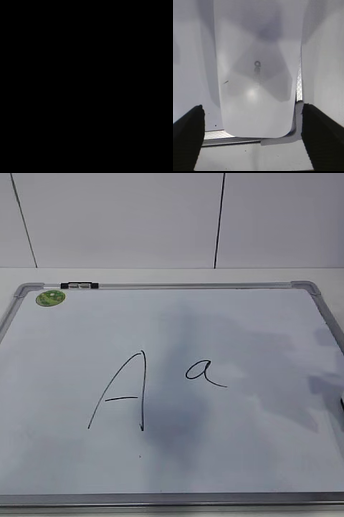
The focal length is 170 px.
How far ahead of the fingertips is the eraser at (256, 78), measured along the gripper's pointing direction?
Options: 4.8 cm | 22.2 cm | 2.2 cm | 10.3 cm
2.2 cm
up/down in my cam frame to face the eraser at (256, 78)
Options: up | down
up
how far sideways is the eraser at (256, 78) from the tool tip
right by 0.4 cm
